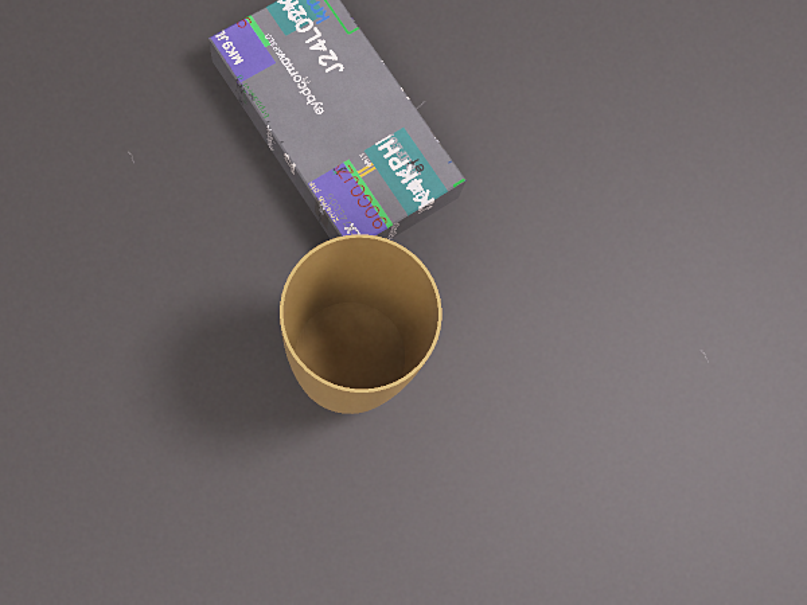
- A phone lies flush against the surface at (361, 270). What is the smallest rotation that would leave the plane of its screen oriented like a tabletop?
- Around 87°
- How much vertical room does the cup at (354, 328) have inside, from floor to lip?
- Around 3.3 inches
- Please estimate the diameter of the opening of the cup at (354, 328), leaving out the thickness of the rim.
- Around 2.2 inches
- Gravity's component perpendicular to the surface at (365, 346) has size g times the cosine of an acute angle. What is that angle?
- Around 0°
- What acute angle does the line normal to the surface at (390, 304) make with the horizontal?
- Around 4°
